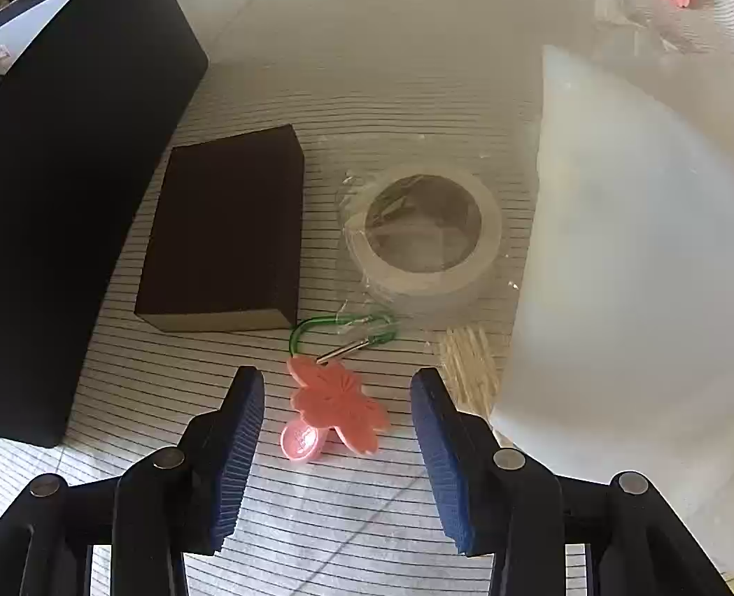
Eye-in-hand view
distance camera the spot at [646, 10]
(in inches) Somewhere near 9.2 inches.
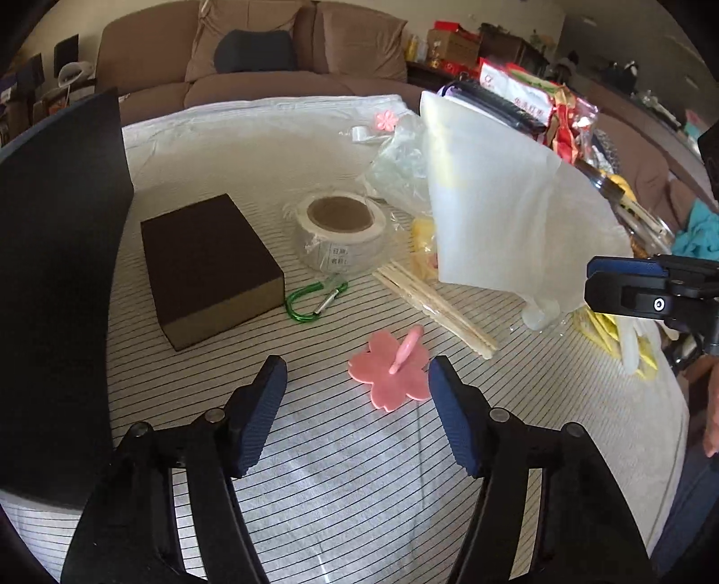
distance camera the spot at [277, 291]
(in inches) Somewhere near 5.7 inches.
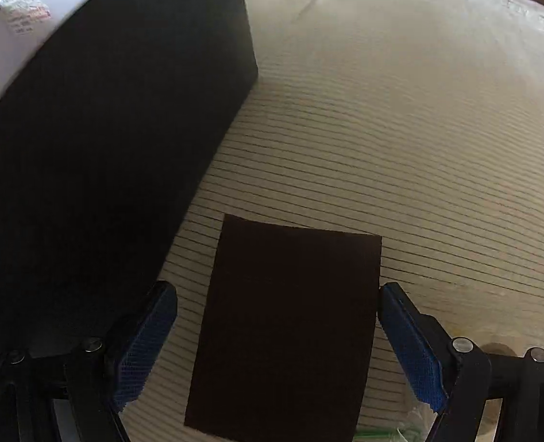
distance camera the spot at [490, 205]
(in inches) Somewhere near 5.5 inches.
